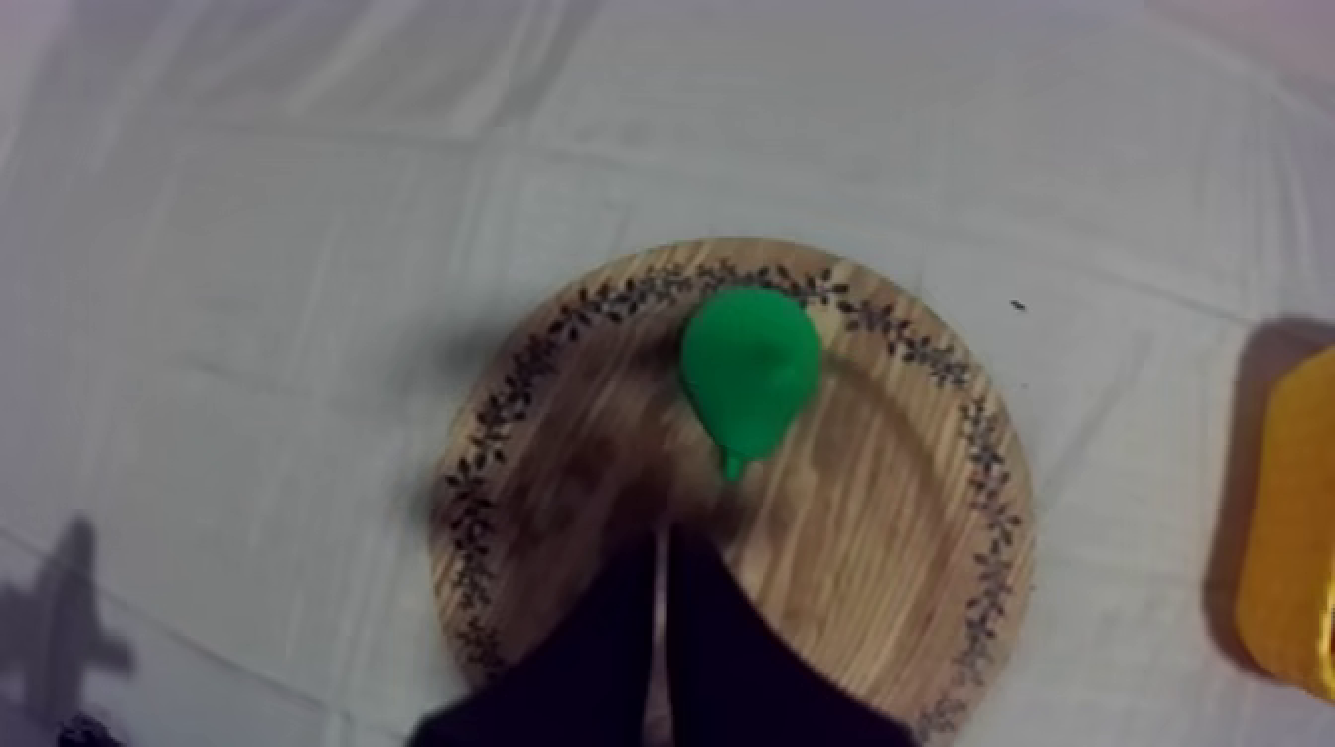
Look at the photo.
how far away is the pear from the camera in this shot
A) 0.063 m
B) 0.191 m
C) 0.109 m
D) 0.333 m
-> D
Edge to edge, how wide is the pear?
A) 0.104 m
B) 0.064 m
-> B
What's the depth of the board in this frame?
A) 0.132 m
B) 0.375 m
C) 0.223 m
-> B
